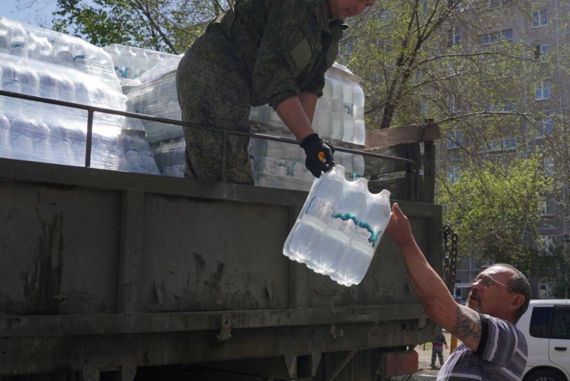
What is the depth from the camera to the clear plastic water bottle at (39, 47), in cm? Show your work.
Opposite edges: (30, 32), (51, 62)
Real size across the line of sight ≈ 23.4 cm
Size in the image = √((51 - 30)² + (62 - 32)²) = 37 px
Focal length ≈ 790 px
Distance from the camera = focal length × real size / size in the image = 790 × 23.4 / 37 = 499.6 cm
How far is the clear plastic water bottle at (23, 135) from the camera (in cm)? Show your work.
Opposite edges: (19, 115), (23, 159)
Real size across the line of sight ≈ 23.4 cm
Size in the image = √((23 - 19)² + (159 - 115)²) = 44 px
Distance from the camera = focal length × real size / size in the image = 790 × 23.4 / 44 = 420.1 cm
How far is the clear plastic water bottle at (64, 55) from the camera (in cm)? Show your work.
Opposite edges: (62, 40), (62, 65)
Real size across the line of sight ≈ 16.0 cm
Size in the image = 65 - 40 = 25 px
Distance from the camera = focal length × real size / size in the image = 790 × 16.0 / 25 = 505.6 cm
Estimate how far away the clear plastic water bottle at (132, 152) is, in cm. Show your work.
Opposite edges: (129, 133), (133, 171)
Real size across the line of sight ≈ 23.6 cm
Size in the image = √((133 - 129)² + (171 - 133)²) = 38 px
Distance from the camera = focal length × real size / size in the image = 790 × 23.6 / 38 = 490.6 cm
